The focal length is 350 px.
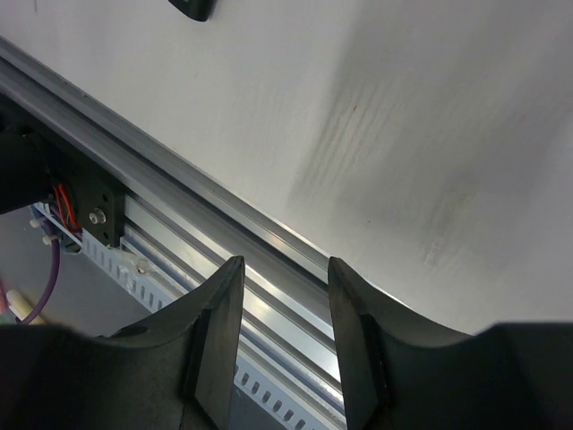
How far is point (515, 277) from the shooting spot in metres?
0.144

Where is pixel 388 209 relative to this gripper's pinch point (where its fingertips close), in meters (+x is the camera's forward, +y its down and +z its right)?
(0.013, -0.024, 0.047)

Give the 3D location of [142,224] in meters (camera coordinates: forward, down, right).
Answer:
(0.275, 0.004, -0.116)

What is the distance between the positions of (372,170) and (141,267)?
0.713 ft

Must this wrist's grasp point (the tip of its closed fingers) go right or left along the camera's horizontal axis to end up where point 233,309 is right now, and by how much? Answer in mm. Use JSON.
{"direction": "left", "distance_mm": 17}

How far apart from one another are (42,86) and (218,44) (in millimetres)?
196

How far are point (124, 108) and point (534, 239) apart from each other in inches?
9.47

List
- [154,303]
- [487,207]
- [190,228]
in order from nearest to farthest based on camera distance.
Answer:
[487,207]
[190,228]
[154,303]

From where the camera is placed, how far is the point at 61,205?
0.301m

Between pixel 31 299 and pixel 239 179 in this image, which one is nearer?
pixel 239 179

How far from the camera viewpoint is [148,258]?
288 mm

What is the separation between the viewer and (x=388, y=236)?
0.551 ft

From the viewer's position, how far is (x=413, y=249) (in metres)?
0.164

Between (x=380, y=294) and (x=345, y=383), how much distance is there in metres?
0.033

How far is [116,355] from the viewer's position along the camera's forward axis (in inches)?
1.72

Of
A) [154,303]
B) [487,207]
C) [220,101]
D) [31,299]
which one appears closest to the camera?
[487,207]

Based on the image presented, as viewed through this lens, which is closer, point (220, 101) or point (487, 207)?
point (487, 207)

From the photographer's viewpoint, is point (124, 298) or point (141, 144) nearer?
point (141, 144)

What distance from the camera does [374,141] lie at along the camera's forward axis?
15.2 centimetres

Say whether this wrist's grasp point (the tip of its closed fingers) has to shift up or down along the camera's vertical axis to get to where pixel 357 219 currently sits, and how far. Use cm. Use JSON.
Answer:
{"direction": "up", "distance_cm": 1.9}

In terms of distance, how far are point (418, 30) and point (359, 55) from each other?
0.024m

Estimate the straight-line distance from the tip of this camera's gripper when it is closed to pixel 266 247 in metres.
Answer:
0.078

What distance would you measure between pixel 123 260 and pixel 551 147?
30.2cm

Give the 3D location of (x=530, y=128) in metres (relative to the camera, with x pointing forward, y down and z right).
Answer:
(0.121, -0.032, 0.084)

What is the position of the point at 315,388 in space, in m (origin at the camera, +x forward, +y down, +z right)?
(0.242, 0.118, 0.018)

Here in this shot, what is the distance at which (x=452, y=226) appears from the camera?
5.89 inches

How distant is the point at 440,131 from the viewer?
0.137 metres
